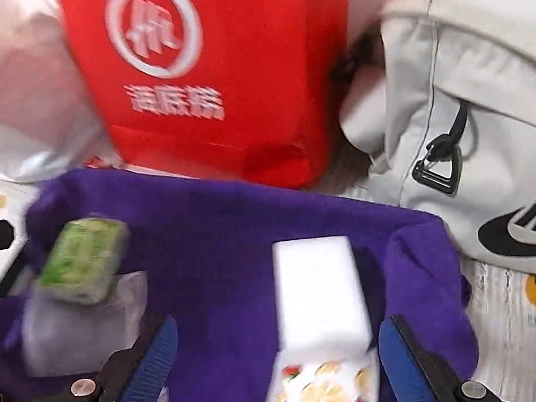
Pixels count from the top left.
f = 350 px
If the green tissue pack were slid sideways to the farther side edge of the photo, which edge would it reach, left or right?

right

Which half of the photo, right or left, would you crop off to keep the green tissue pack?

right

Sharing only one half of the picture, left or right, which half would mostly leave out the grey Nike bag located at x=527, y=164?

left

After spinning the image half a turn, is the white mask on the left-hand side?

no

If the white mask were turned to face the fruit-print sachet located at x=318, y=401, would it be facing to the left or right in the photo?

right

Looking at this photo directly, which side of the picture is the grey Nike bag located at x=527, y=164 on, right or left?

right

